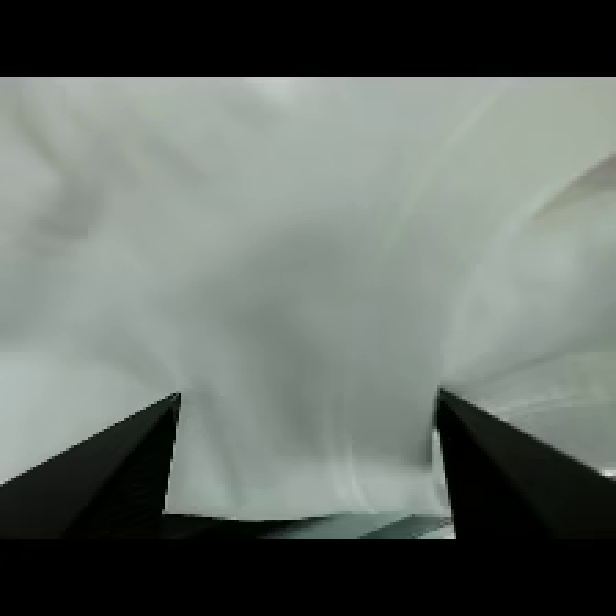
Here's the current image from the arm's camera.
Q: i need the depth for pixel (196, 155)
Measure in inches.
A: approx. 6.4 inches
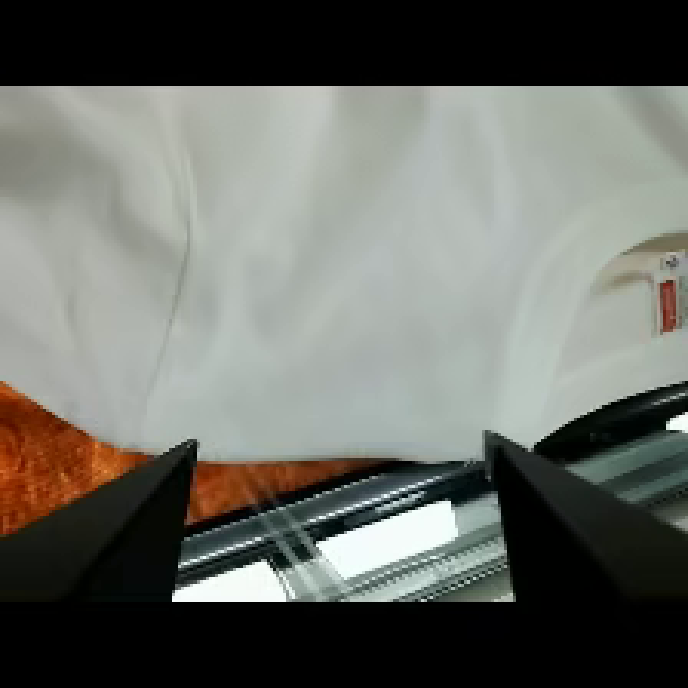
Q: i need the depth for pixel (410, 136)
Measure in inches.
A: approx. 10.9 inches
